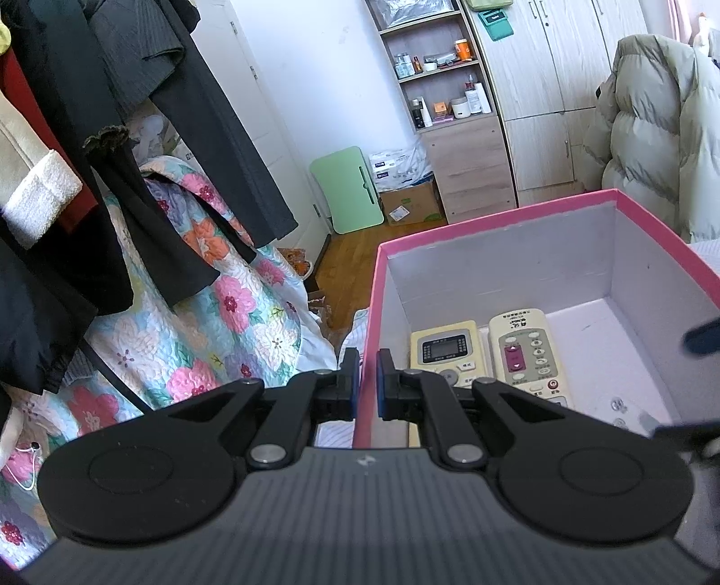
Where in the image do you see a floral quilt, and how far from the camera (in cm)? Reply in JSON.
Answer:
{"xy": [234, 315], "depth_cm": 93.5}

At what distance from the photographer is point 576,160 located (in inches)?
61.56

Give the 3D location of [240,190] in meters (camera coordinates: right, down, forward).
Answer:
(-0.311, -0.225, 0.808)

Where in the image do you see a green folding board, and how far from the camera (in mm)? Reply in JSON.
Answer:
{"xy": [348, 193], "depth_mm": 2311}

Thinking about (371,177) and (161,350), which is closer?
(161,350)

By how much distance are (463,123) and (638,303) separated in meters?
1.70

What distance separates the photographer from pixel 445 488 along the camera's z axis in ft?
0.16

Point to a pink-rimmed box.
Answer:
(495, 221)

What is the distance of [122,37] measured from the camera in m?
0.49

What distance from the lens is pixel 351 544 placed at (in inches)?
1.51

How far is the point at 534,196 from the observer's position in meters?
1.77

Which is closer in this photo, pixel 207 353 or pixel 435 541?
pixel 435 541

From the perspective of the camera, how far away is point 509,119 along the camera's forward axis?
1543 millimetres

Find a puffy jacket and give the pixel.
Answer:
(662, 134)

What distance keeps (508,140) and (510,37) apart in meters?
0.59

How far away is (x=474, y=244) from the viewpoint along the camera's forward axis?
0.24 meters

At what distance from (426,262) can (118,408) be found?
681mm

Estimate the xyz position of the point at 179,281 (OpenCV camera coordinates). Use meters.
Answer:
(-0.442, 0.008, 0.731)

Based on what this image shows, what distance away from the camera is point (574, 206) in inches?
8.46

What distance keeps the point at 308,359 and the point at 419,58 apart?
1697 millimetres
